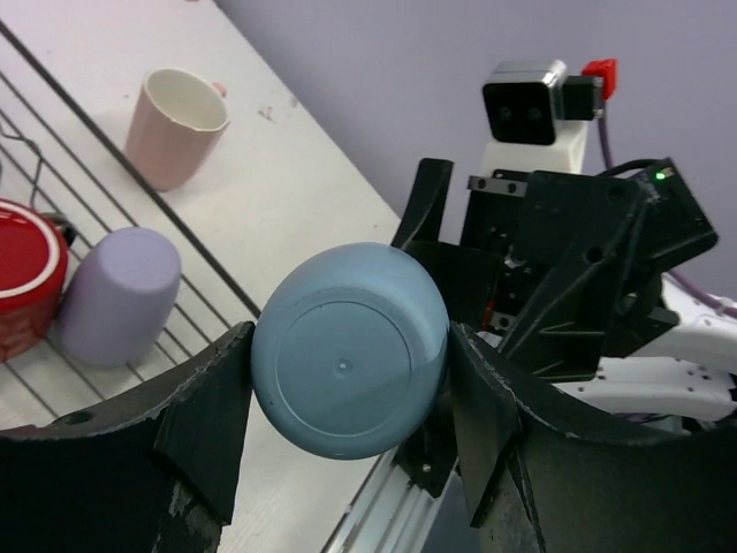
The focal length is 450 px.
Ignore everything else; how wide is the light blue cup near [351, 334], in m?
0.055 m or so.

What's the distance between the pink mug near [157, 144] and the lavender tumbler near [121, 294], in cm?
20.5 cm or so.

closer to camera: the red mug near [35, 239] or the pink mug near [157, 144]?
That's the red mug.

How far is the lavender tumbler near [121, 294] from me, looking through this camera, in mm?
Approximately 289 mm.

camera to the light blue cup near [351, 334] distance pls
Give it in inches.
Its depth is about 4.9 in.

